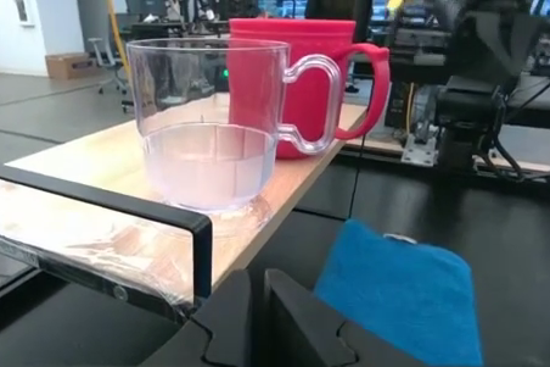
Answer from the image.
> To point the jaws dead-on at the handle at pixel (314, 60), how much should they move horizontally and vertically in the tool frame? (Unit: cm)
right by 3.1, up by 6.3
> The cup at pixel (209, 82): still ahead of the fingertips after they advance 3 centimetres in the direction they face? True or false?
true
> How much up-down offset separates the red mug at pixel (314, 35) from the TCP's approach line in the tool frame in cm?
up by 8.1
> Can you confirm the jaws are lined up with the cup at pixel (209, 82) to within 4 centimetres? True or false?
false
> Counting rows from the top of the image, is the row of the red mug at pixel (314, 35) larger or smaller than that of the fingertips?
smaller
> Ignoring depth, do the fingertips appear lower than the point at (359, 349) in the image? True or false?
false
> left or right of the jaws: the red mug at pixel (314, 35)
right
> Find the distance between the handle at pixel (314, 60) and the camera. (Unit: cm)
17.5
